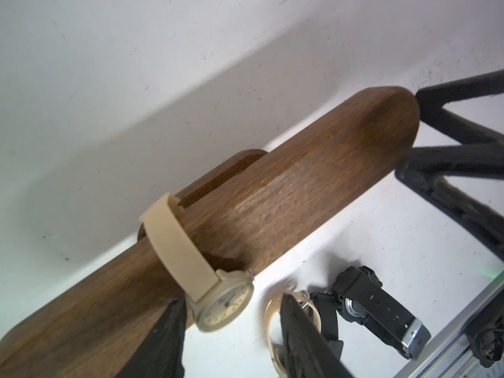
Sideways distance, fingertips to the cream watch at (218, 292) (inches)? Count right as positive.
-0.3
Give the vertical distance between the gripper's pointing direction and the cream watch at (218, 292) in the hand-mounted camera view. In inches, please. Count up as positive.
+0.4
What depth would a depth sensor at the camera report for the cream watch at (218, 292) (inches)?
3.5
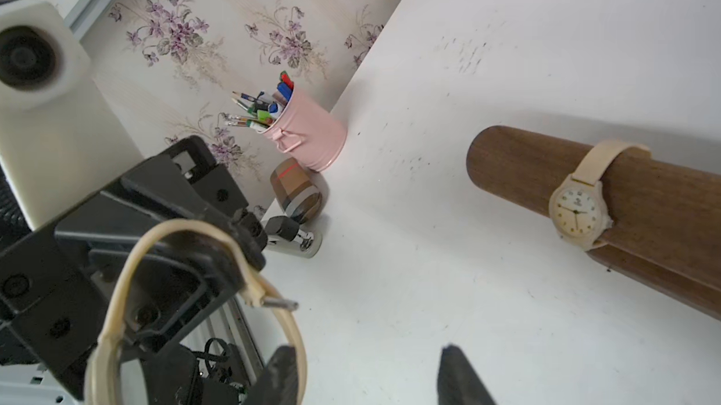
Sideways distance, fingertips to the strap at (606, 150) (inches)? Use signs: + is right.
+5.6
What depth would a depth sensor at the camera report for the strap at (606, 150) (inches)?
9.1
